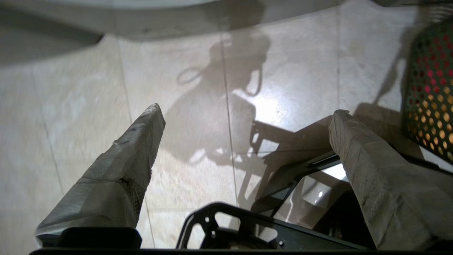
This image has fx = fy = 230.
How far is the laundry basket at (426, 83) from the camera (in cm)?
58.8
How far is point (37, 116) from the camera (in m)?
0.83
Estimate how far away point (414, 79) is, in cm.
61.3
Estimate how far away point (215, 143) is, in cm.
80.5
